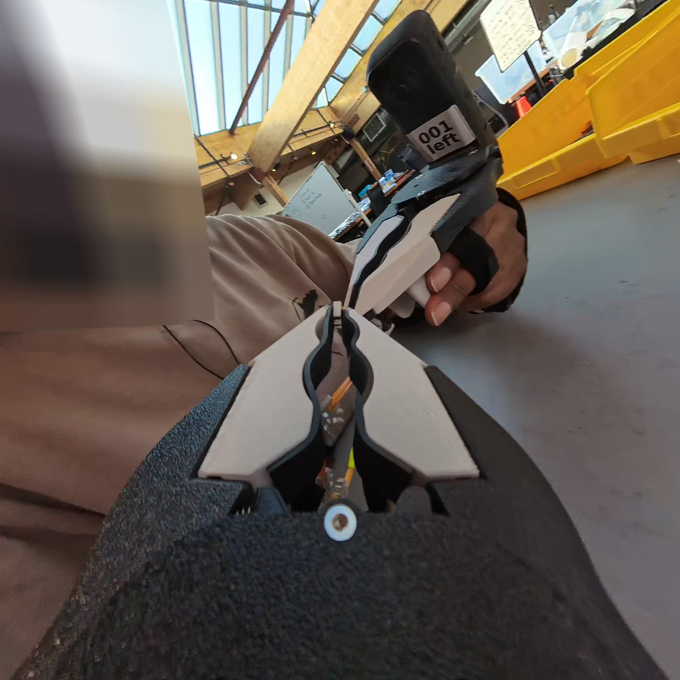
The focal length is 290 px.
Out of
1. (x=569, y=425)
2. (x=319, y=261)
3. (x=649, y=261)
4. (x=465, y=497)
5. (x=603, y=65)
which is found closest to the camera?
(x=465, y=497)

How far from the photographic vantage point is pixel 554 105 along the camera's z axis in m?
0.534

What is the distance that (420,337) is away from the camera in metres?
0.363

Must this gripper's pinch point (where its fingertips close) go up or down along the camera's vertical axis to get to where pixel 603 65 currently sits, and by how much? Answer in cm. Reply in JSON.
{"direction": "up", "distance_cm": 46.9}

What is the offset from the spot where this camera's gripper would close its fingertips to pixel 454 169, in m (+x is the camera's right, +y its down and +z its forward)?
(0.077, -0.101, 0.039)

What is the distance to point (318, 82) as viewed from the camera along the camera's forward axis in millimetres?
4629

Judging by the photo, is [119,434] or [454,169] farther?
[119,434]

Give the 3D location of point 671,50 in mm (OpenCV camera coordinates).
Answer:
(356, -311, 307)

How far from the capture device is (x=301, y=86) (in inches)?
186.66

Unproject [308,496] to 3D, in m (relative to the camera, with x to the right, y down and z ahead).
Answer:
(-0.027, 0.134, 0.244)

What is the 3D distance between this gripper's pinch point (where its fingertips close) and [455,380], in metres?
0.157

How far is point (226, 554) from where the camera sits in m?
0.048

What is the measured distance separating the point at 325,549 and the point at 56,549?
0.277m

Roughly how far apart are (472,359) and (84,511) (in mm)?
338

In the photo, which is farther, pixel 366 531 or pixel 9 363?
pixel 9 363

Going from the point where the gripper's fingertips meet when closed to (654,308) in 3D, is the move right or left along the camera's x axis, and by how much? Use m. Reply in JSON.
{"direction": "right", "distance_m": 0.201}

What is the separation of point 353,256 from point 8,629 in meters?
0.457

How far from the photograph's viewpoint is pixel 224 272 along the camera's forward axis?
34.6 cm

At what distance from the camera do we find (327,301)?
40.8cm

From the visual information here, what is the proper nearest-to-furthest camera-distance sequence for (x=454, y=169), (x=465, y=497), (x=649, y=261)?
(x=465, y=497), (x=454, y=169), (x=649, y=261)

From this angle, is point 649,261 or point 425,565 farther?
point 649,261

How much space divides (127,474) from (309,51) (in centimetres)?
625.4

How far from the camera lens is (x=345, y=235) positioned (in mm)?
3672

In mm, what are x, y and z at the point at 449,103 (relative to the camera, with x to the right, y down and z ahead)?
(70, -151, 182)

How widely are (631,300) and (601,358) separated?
5.7cm

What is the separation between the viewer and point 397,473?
0.218ft

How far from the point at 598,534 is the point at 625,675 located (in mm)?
114
